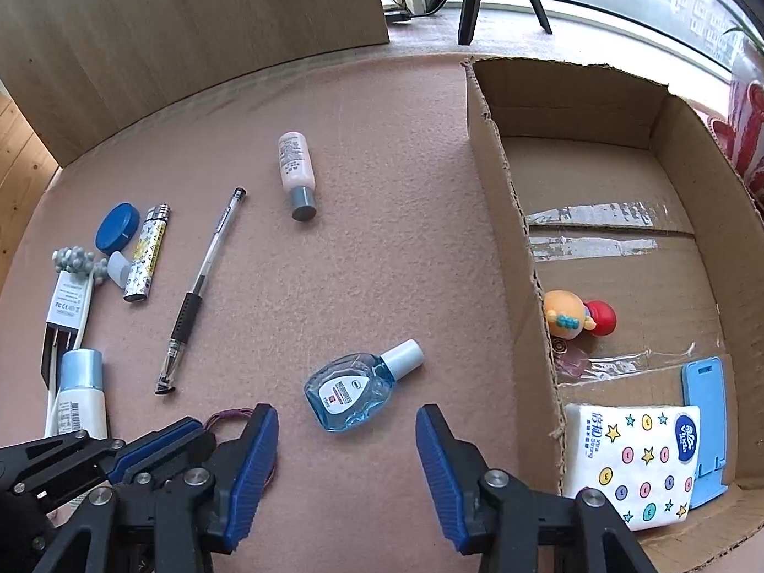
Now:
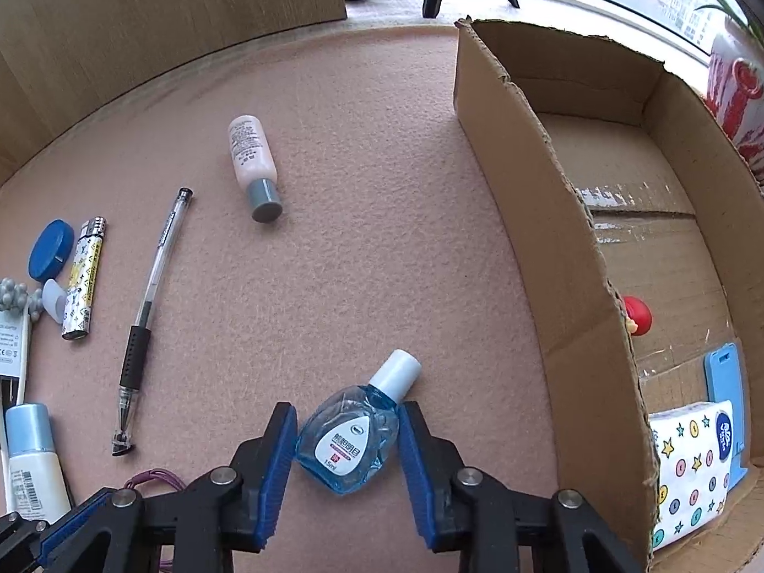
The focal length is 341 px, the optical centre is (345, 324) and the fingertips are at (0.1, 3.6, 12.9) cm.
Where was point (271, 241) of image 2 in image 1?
[306, 236]
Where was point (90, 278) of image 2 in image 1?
[153, 253]
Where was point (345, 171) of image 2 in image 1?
[371, 184]
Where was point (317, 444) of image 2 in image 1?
[321, 386]
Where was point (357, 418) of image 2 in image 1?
[359, 376]
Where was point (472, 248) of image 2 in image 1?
[465, 252]
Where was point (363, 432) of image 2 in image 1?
[360, 388]
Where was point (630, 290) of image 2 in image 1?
[606, 297]
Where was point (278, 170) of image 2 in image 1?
[317, 180]
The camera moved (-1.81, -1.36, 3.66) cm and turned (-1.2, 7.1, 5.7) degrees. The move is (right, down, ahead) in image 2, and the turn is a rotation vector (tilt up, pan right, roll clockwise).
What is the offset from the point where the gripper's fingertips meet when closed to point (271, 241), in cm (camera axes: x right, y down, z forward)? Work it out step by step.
In image 1: (306, 236)
Lens distortion: small
Without the rotation = (306, 236) rotated by (1.2, -7.1, -5.7) degrees = (253, 233)
Parallax in x = 253 - 271 = -18 px
Pixels from centre = 253 - 345 = -92 px
Depth = (focal length · move right - pixels from centre · move ahead) / parallax = (341 · (-1.81) - (-92) · 3.66) / (-18) = (-617.21 - (-336.72)) / (-18) = -280.49 / (-18) = 15.6 cm
Right of the camera ≈ -3.5 cm
Down from the camera ≈ -3.9 cm
Offset = (right, down, depth) - fingertips = (-3.5, -3.9, 15.6) - (0.1, 3.6, 12.9) = (-3.6, -7.5, 2.7) cm
If I closed now, would that point be between the fingertips? no
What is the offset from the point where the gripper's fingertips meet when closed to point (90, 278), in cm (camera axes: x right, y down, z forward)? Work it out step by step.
In image 1: (153, 253)
Lens distortion: large, but it has little effect on this depth
Without the rotation = (153, 253) rotated by (1.2, -7.1, -5.7) degrees = (85, 263)
Parallax in y = 263 - 278 = -15 px
Pixels from centre = 263 - 324 = -61 px
Depth = (focal length · move down - pixels from centre · move ahead) / parallax = (341 · (-1.36) - (-61) · 3.66) / (-15) = (-463.76 - (-223.26)) / (-15) = -240.5 / (-15) = 16.0 cm
Right of the camera ≈ -15.2 cm
Down from the camera ≈ -2.8 cm
Offset = (right, down, depth) - fingertips = (-15.2, -2.8, 16.0) - (0.1, 3.6, 12.9) = (-15.3, -6.4, 3.1) cm
If I closed now, would that point be between the fingertips? no
